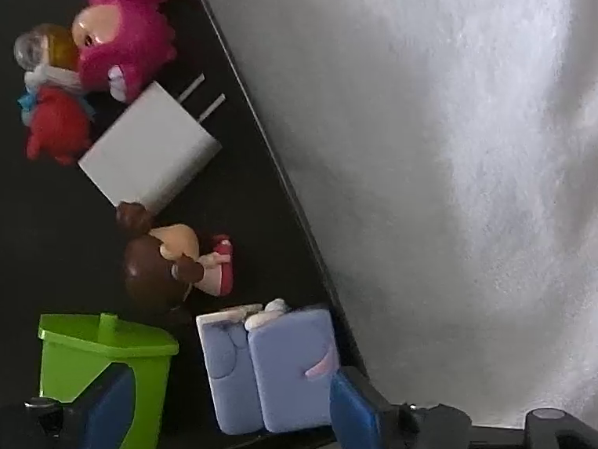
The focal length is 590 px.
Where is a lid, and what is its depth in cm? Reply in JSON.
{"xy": [109, 331], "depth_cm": 19.9}
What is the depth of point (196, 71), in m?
0.226
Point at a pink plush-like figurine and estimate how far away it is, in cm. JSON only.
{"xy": [130, 22], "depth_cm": 20.9}
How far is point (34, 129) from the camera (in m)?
0.220
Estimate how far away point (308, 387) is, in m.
0.175
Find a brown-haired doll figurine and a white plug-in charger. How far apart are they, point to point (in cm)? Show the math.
Brown-haired doll figurine: pixel (169, 265), depth ≈ 20.0 cm
White plug-in charger: pixel (150, 147), depth ≈ 21.5 cm
Difference across the image ≈ 4.4 cm
Depth difference = 21.5 - 20.0 = 1.5 cm
Distance = sqrt(difference across the image^2 + depth difference^2) = sqrt(4.4^2 + 1.5^2) = 4.6 cm
